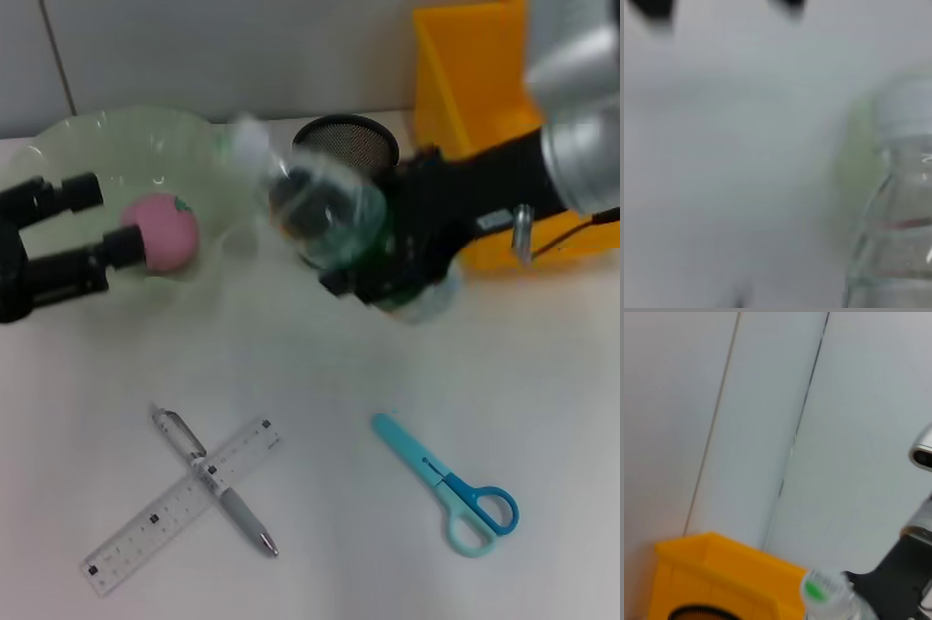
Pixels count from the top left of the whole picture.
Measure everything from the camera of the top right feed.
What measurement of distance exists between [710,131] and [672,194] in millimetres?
81

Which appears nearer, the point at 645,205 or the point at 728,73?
the point at 645,205

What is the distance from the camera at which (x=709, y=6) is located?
2.192 ft

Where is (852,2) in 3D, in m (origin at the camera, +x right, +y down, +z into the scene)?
(0.094, -0.191, 0.692)

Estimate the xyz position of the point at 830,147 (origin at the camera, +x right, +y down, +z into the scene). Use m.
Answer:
(0.046, -0.006, 0.488)

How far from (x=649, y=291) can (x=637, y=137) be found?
0.161m

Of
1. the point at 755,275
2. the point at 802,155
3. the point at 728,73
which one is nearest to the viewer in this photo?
the point at 755,275

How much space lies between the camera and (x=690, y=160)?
0.470 m

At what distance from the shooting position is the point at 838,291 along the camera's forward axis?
37.8cm

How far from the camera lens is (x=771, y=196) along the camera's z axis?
441 millimetres

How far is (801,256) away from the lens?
1.310ft

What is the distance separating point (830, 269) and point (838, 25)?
0.345 metres

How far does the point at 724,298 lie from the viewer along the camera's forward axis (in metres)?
0.372

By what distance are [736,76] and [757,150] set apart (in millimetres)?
114

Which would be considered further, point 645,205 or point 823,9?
point 823,9

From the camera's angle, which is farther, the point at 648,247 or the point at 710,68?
the point at 710,68

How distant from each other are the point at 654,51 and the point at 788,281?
0.317m

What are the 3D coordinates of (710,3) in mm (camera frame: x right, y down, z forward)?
(-82, -183, 674)

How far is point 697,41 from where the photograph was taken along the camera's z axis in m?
0.609

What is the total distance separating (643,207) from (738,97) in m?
0.159

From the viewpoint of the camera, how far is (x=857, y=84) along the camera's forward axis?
56.1 cm

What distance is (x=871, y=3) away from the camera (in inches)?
27.23

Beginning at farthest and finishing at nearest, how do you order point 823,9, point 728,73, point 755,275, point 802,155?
point 823,9 > point 728,73 > point 802,155 > point 755,275
